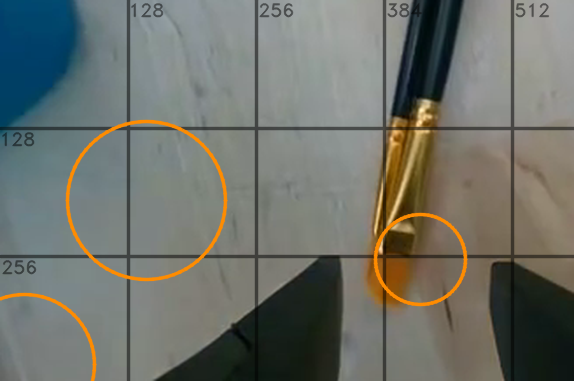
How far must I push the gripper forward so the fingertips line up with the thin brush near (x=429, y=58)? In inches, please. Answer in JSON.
{"value_in": 1.1}
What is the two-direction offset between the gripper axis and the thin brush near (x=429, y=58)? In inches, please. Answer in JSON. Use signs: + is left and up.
{"left_in": -0.1, "up_in": 1.5}
